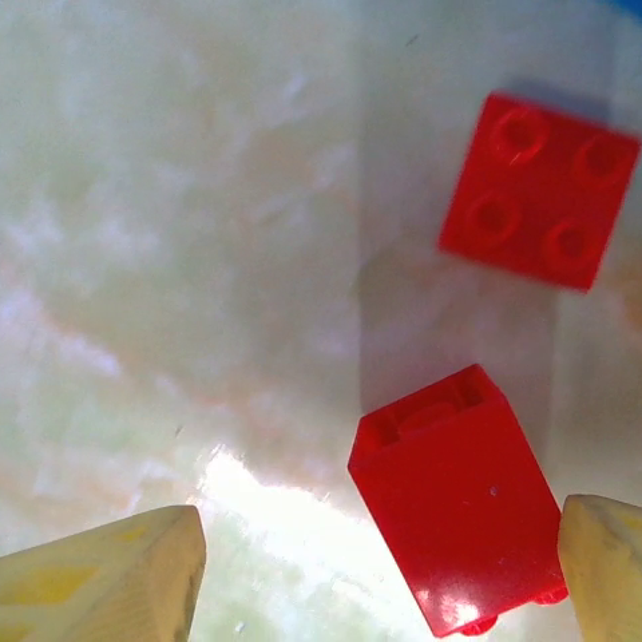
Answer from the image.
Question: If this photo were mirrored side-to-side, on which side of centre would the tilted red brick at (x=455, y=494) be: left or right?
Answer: left

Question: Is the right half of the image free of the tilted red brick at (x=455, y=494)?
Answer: no

